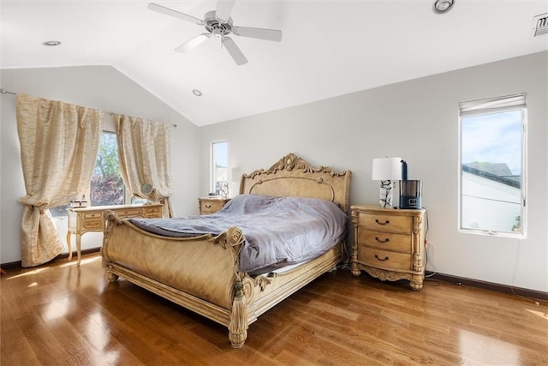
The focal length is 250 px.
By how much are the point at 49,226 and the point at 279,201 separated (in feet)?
10.9

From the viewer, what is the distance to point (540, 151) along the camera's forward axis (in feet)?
8.07

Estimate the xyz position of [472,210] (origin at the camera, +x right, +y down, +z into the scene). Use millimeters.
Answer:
(2305, 319, 2881)

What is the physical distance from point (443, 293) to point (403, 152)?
1.66 m

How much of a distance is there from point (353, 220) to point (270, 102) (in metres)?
2.43

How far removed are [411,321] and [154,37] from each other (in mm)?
4459

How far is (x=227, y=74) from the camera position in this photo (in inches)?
151

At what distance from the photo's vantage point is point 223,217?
3260 mm

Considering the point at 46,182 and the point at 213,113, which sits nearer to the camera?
the point at 46,182

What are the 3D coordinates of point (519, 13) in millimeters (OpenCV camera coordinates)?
(2160, -1493, 2182)

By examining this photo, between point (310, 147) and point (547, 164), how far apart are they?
2.64 metres

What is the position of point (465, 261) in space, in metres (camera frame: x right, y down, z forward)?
(2.17, 0.88, 2.81)

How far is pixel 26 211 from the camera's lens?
3406mm

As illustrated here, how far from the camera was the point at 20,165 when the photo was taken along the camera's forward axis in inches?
136

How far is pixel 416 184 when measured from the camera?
2.76m

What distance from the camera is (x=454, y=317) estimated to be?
2.12 m

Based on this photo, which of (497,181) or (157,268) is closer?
(157,268)

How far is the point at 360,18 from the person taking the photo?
99.3 inches

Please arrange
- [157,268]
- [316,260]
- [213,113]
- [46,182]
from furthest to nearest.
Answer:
[213,113], [46,182], [316,260], [157,268]

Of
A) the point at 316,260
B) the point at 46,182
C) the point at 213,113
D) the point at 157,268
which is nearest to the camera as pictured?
the point at 157,268

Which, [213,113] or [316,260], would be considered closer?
[316,260]

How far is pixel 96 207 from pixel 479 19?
507 cm

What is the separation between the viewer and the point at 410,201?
9.09ft
